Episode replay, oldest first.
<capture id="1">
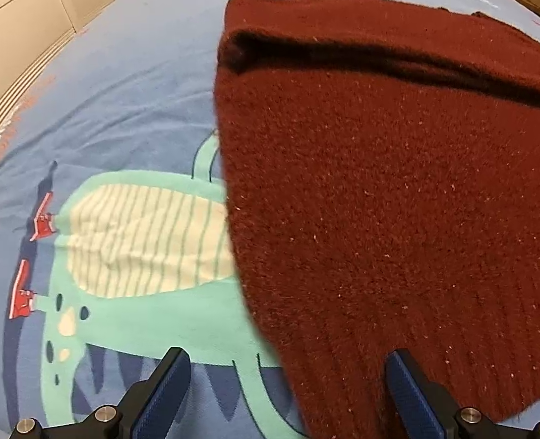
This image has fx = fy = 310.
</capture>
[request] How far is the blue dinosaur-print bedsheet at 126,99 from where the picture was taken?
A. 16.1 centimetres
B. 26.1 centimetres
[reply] B. 26.1 centimetres
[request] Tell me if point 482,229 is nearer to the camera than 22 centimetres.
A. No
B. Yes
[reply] B. Yes
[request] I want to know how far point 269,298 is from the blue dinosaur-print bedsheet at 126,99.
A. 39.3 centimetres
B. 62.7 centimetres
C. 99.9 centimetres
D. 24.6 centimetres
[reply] D. 24.6 centimetres
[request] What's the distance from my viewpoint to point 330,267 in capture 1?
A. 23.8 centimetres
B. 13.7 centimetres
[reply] B. 13.7 centimetres
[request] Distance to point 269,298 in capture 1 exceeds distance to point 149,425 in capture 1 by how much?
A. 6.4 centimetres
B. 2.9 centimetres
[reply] A. 6.4 centimetres
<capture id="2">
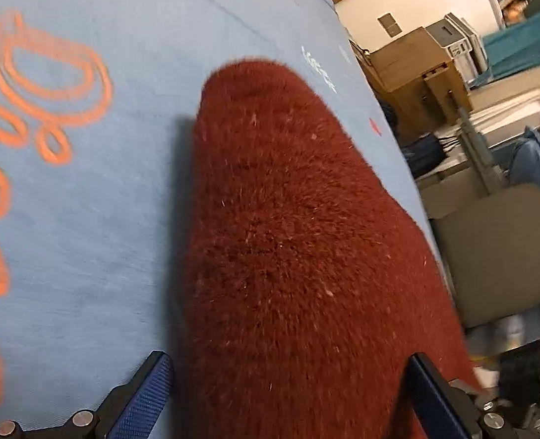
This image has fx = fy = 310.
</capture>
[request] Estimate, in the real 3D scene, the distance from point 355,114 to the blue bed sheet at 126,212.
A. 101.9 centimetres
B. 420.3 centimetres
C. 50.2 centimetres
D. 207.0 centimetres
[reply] C. 50.2 centimetres
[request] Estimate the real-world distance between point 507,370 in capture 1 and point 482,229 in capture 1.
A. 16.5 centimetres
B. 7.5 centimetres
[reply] B. 7.5 centimetres
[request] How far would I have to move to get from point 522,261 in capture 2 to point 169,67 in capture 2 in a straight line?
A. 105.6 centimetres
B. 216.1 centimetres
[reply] A. 105.6 centimetres
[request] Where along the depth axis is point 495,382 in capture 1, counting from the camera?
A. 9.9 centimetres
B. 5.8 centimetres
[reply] A. 9.9 centimetres
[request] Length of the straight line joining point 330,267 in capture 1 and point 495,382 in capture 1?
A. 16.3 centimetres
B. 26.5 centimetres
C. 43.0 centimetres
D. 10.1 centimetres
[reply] D. 10.1 centimetres
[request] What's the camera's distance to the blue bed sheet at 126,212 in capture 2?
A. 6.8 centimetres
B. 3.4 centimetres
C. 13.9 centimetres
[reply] C. 13.9 centimetres
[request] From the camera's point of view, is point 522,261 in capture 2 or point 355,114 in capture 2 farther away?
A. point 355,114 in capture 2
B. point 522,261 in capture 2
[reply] B. point 522,261 in capture 2
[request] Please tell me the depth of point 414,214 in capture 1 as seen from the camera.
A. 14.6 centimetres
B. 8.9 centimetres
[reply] A. 14.6 centimetres
